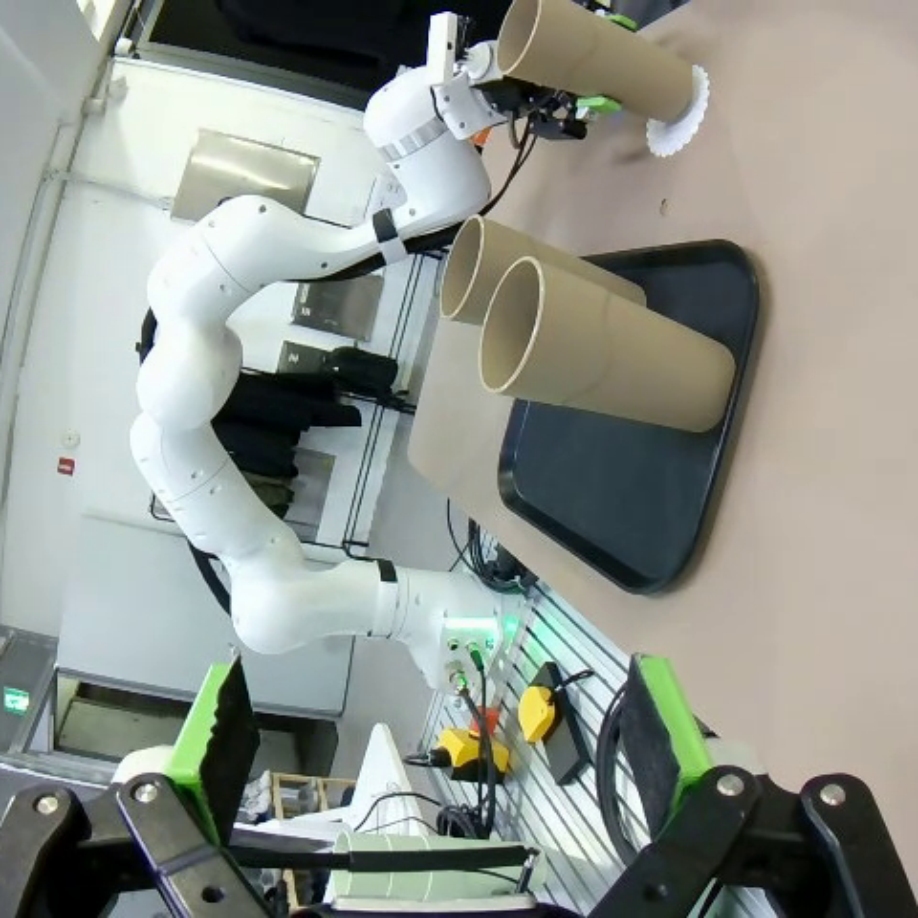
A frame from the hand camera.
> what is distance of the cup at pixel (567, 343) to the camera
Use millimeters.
382 millimeters.
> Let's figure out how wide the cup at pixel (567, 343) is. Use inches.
2.9 inches.
